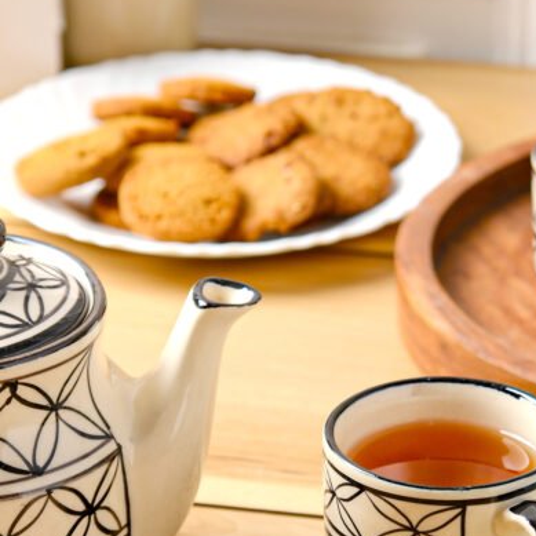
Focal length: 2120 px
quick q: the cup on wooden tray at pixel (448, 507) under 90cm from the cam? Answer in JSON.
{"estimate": true}
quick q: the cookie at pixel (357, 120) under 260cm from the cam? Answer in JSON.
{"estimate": true}
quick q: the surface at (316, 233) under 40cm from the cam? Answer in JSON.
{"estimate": false}
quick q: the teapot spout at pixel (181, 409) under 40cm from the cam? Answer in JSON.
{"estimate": false}
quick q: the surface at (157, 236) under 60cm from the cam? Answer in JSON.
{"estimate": false}
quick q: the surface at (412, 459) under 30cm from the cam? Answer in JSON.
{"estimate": false}
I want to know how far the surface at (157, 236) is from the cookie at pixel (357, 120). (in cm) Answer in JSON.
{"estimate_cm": 16.0}
